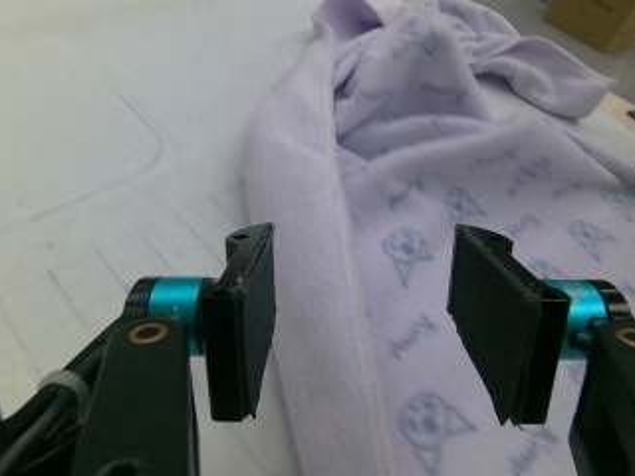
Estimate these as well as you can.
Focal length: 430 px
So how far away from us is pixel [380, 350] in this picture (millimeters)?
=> Depth: 180 millimeters.
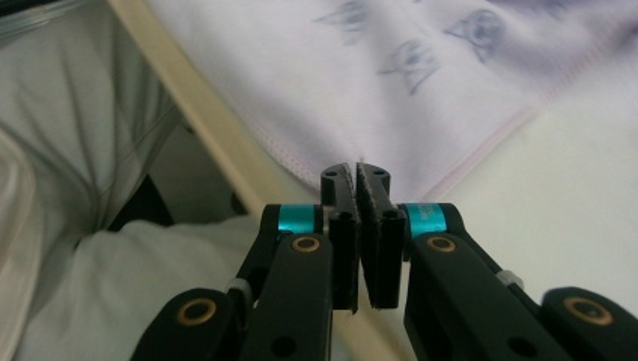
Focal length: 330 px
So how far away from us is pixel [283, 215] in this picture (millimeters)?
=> Depth: 81 millimeters.
